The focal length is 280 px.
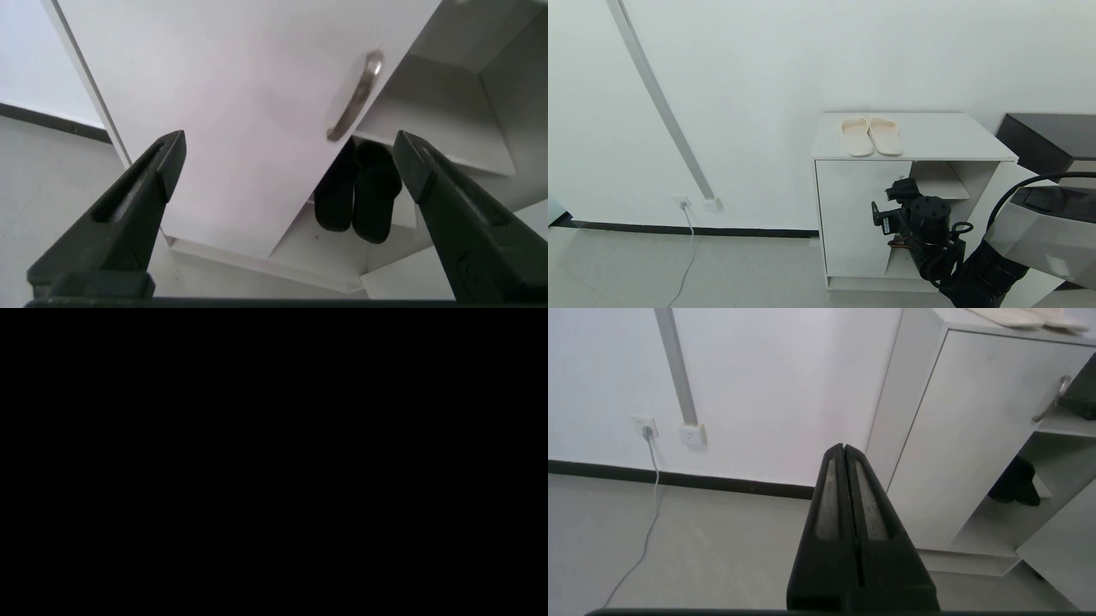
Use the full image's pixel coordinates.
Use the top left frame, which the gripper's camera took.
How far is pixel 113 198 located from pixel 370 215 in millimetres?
568

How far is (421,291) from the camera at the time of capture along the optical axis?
0.53m

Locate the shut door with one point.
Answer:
(240, 111)

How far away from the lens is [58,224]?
858 mm

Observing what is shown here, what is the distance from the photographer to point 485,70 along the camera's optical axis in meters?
0.50

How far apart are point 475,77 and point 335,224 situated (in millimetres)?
386

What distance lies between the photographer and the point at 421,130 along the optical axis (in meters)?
0.46

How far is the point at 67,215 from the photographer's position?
87.5 centimetres

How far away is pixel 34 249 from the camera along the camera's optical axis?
2.649ft

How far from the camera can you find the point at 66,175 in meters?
0.94

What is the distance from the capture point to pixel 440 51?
0.49 meters

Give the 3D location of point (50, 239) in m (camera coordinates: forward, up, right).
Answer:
(0.828, -0.259, -0.667)

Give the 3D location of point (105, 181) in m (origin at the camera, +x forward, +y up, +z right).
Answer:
(0.933, -0.095, -0.563)
